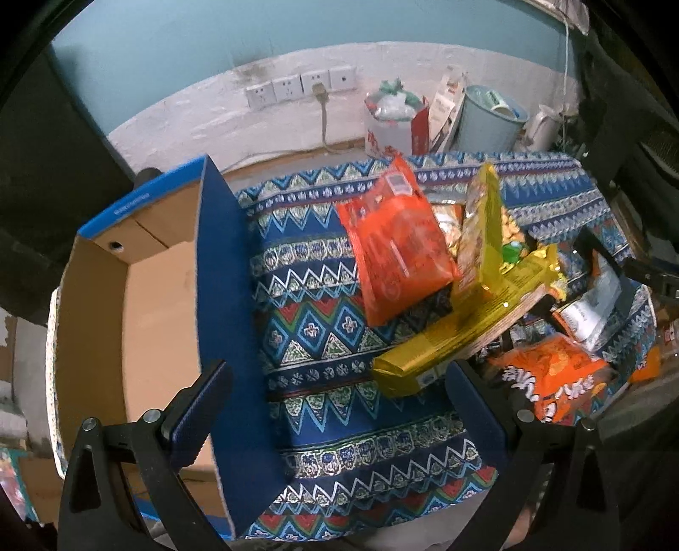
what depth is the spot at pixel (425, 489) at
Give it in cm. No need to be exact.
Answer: 16 centimetres
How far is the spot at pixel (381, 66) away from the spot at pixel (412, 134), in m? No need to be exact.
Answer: 0.27 metres
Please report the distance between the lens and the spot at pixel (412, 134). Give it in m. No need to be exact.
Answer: 0.60 metres
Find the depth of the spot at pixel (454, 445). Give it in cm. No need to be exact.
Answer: 19 centimetres
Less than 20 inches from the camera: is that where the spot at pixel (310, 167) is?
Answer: no
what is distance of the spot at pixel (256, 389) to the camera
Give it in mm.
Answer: 205 millimetres
